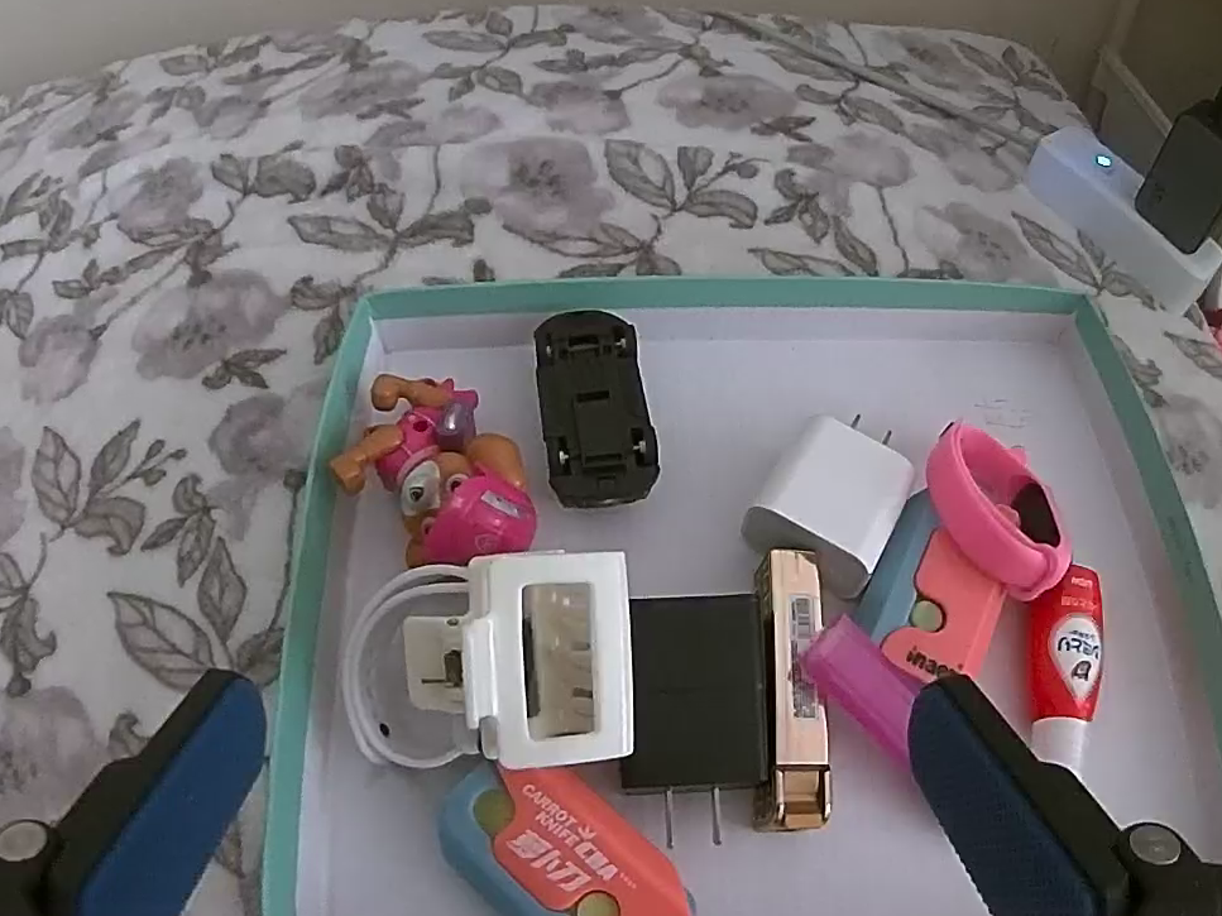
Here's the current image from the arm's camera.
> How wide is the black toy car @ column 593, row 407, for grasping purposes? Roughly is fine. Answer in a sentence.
The black toy car @ column 593, row 407 is roughly 34 mm across.
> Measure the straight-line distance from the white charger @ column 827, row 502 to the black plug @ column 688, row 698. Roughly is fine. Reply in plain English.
Straight-line distance, the white charger @ column 827, row 502 to the black plug @ column 688, row 698: 74 mm.
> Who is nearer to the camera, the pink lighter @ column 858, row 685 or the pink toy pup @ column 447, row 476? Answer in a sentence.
Of the pink toy pup @ column 447, row 476 and the pink lighter @ column 858, row 685, the one nearer the lens is the pink lighter.
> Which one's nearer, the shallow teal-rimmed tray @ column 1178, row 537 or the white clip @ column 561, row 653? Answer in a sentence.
Of the shallow teal-rimmed tray @ column 1178, row 537 and the white clip @ column 561, row 653, the one in front from the camera's view is the white clip.
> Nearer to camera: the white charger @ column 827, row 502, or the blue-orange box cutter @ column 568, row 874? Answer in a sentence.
Of the white charger @ column 827, row 502 and the blue-orange box cutter @ column 568, row 874, nearest the camera position is the blue-orange box cutter.
